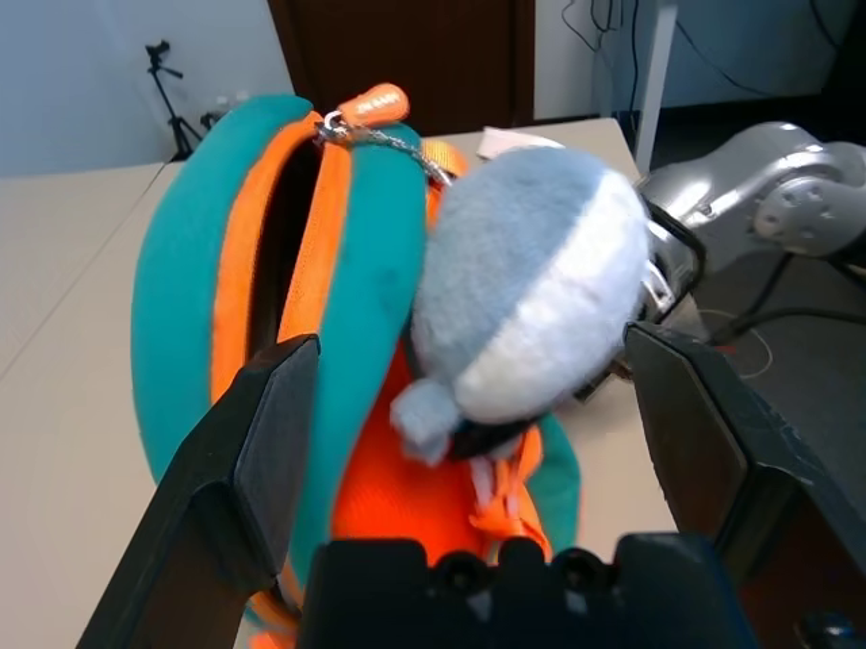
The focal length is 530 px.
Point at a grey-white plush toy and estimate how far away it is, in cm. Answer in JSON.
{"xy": [536, 256], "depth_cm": 14.2}
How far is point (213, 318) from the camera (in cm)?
14.8
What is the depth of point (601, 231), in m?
0.142
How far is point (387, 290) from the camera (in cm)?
15.3
